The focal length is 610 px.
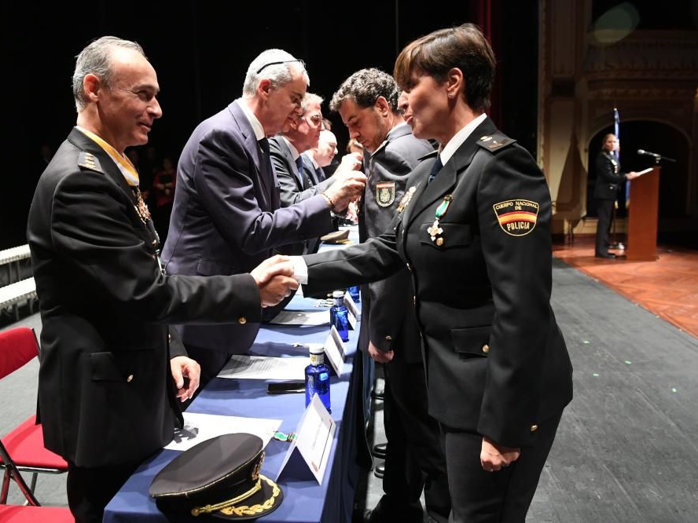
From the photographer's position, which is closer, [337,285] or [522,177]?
[522,177]

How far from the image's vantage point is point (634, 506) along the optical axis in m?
2.56

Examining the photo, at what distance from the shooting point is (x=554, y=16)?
1031 centimetres

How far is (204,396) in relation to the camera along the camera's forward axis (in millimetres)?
1817

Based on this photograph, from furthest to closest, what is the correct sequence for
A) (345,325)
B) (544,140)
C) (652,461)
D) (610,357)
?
(544,140), (610,357), (652,461), (345,325)

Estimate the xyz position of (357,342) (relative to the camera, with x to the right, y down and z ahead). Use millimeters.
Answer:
(32, 318, 2385)

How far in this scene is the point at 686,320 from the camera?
211 inches

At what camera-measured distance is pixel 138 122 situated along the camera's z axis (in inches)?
59.2

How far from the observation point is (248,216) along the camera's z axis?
1.95 meters

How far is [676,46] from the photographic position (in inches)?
425

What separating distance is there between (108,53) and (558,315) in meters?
4.93

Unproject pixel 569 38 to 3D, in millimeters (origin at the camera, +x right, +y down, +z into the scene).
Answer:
(3772, -3812, 10374)

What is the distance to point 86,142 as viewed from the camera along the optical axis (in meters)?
1.39

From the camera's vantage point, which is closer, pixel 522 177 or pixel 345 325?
pixel 522 177

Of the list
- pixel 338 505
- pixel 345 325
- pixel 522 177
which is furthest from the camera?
pixel 345 325

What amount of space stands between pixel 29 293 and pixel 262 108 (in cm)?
437

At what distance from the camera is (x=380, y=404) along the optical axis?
367cm

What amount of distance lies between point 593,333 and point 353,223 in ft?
8.00

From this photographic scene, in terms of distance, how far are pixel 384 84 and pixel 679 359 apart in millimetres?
3285

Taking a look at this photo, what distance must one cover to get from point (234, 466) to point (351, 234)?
424 cm

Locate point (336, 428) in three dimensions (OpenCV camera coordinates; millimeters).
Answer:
(-34, 444, 1620)

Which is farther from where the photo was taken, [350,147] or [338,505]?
[350,147]

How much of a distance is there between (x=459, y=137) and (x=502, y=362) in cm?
54
